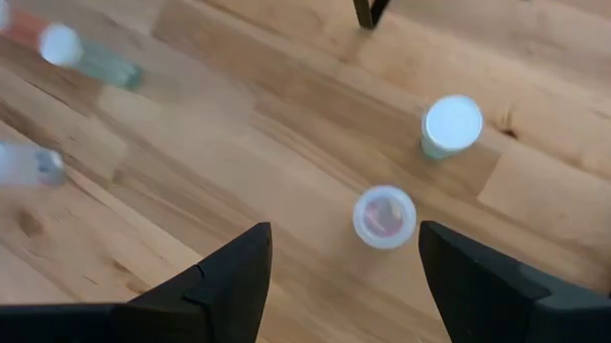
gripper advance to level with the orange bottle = 0.172m
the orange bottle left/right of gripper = left
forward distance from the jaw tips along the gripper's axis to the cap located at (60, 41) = 0.137m
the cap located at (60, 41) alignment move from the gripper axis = left by 0.183m / up by 0.065m
